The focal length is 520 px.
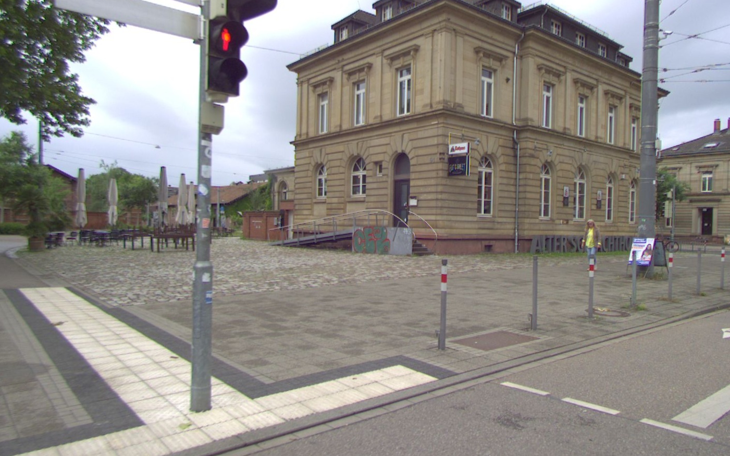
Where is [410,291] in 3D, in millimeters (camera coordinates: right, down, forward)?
(1020, 1372, 11518)

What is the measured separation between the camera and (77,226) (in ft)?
178

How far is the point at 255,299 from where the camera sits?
10296 millimetres

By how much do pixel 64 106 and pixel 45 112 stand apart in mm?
1974

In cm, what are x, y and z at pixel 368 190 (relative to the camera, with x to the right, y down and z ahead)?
(19, -175, 2526)

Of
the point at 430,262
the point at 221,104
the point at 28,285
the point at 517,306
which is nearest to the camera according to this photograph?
the point at 221,104

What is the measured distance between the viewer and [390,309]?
9.21 meters

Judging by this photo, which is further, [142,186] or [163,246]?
[142,186]

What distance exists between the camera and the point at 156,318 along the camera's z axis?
832 cm

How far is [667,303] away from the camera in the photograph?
1050cm

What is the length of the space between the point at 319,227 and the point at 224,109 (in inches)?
960

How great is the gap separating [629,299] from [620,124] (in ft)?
73.8

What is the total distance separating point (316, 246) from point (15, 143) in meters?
29.6

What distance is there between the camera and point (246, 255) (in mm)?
22411

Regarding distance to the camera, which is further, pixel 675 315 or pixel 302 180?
pixel 302 180

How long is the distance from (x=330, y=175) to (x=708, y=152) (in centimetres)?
4842

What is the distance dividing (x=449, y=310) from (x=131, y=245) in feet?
84.7

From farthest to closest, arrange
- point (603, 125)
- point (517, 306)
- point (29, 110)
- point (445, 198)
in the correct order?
1. point (603, 125)
2. point (29, 110)
3. point (445, 198)
4. point (517, 306)

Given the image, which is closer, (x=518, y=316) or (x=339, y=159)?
(x=518, y=316)

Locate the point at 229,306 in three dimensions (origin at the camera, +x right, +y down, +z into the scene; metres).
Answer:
(-2.49, 1.38, 9.54)

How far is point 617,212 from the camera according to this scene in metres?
30.1

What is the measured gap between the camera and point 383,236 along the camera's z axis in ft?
71.3

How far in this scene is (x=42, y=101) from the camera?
2314 centimetres
